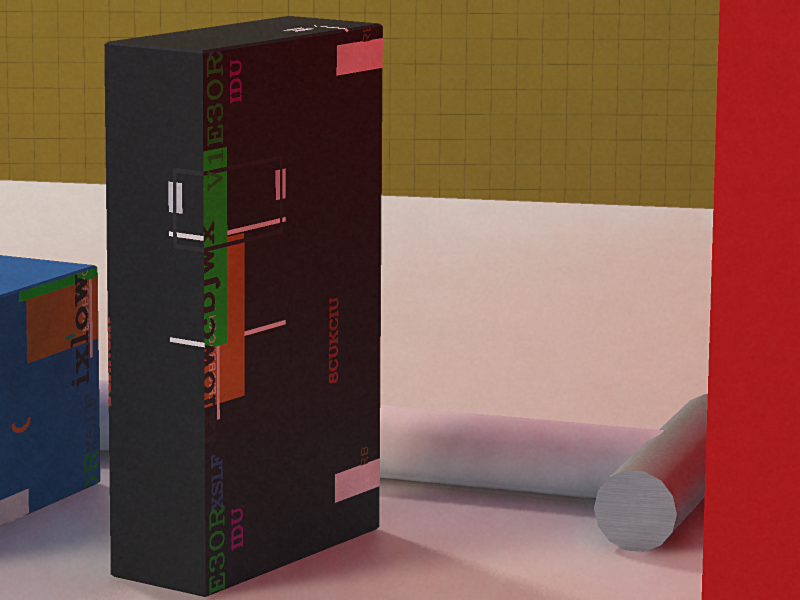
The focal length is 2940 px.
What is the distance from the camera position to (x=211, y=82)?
854 millimetres

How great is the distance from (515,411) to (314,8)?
264.8cm

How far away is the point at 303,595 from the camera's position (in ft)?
2.906

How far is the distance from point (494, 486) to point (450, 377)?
175 millimetres

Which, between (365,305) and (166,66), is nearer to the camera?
(166,66)

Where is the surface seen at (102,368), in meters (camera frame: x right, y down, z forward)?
(-0.119, 0.027, 1.179)

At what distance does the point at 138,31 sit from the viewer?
3723 mm

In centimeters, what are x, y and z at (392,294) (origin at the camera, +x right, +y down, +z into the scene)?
(-0.3, -0.2, 132.9)

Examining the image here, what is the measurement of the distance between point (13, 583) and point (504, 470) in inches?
7.16

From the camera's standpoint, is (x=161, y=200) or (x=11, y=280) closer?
(x=161, y=200)

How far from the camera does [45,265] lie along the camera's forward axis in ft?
3.251

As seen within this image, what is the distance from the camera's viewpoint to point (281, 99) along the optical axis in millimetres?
883

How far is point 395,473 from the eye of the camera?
1006 mm

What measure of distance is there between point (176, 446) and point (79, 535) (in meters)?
0.083

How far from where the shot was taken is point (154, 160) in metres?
0.865

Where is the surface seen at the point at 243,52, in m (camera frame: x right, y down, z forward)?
(-0.046, -0.073, 0.865)

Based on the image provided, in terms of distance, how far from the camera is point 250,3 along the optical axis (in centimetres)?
372.1

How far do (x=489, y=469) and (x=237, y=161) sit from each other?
0.575ft

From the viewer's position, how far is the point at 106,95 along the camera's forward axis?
0.872 metres

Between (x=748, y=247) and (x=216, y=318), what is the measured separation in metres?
0.360
